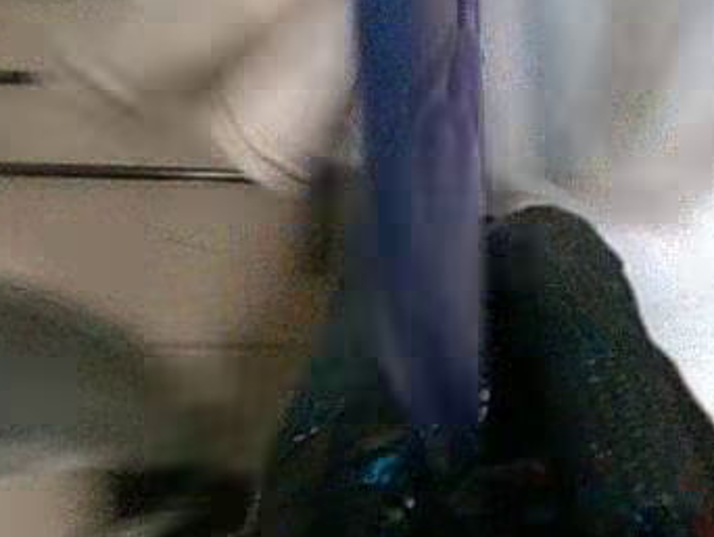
Which is at less depth: point (504, 464) or point (172, 218)? -> Point (504, 464).
how far is point (671, 425) from point (635, 446) in real life -> 0.5 cm.
Find the distance between point (191, 241) and the camera. -> 82.9 cm.
